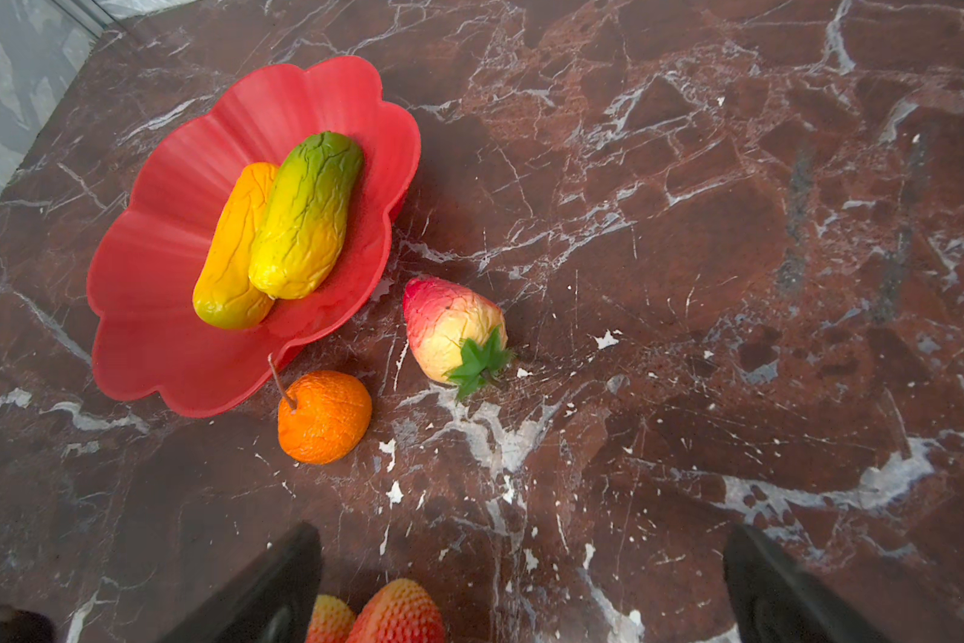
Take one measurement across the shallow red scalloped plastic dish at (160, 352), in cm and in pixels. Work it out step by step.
Real span ≈ 24.7 cm
Edge pixels: (92, 356), (406, 112)
Span in pixels = √((406 - 92)² + (356 - 112)²) = 398 px
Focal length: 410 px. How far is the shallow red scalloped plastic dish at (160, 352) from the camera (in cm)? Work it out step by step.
Depth = focal length · real span / span in pixels = 410 · 24.7 / 398 = 25.4 cm
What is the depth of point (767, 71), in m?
0.26
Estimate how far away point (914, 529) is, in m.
0.17
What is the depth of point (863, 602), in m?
0.16
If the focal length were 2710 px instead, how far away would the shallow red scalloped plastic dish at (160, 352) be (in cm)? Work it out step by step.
Depth = focal length · real span / span in pixels = 2710 · 24.7 / 398 = 168.2 cm
